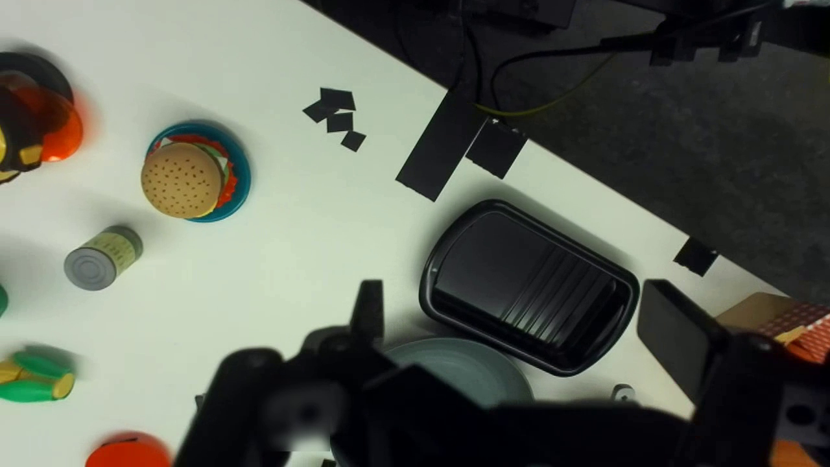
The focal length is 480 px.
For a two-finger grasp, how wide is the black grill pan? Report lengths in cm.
Close to 15.0 centimeters.
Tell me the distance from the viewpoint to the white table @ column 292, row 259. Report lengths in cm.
52.4 centimeters.
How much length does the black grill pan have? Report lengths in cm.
Probably 23.9 centimeters.
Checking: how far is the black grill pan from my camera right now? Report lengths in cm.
I'd say 54.6 centimeters.
